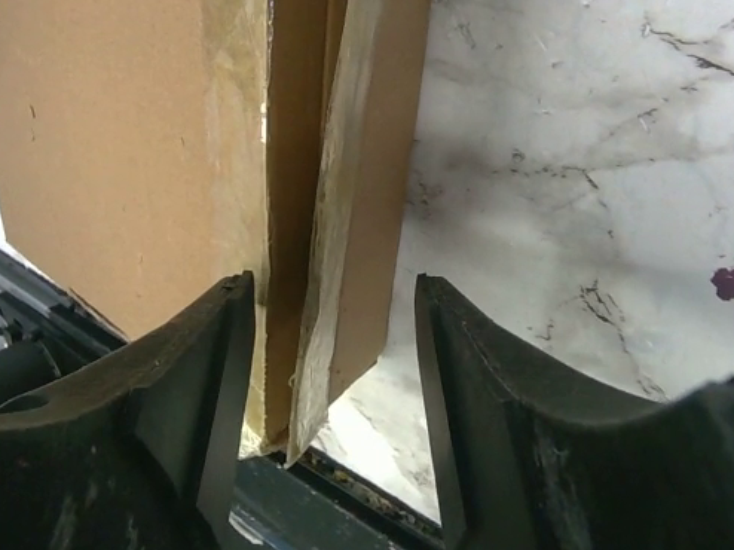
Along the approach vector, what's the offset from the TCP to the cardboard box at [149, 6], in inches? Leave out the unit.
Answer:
2.1
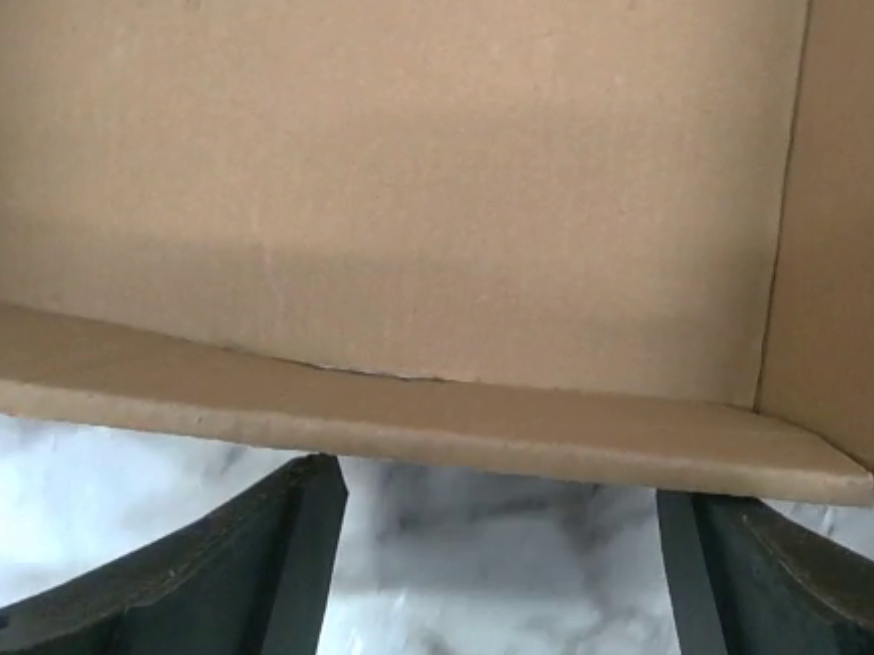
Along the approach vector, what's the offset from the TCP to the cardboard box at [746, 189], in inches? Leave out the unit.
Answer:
2.2
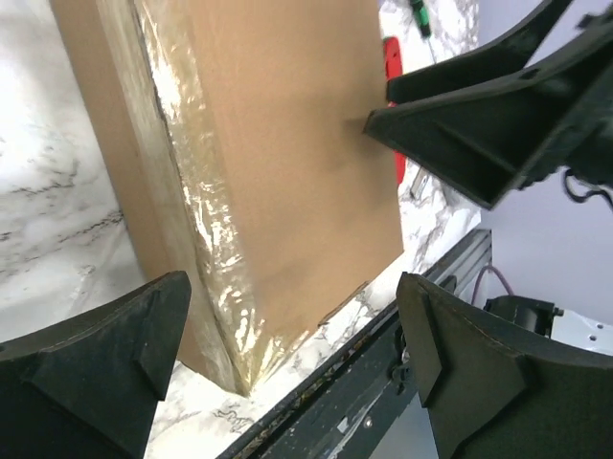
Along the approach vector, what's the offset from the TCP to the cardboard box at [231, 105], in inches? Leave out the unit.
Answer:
2.6
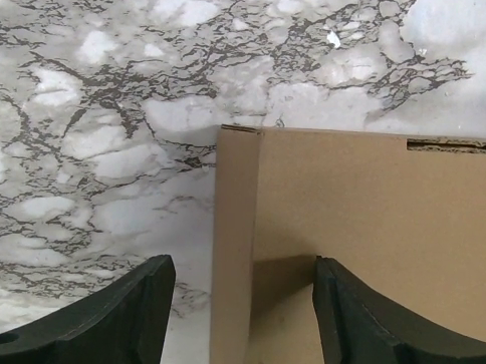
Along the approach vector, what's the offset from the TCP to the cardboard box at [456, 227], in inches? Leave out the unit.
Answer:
1.0
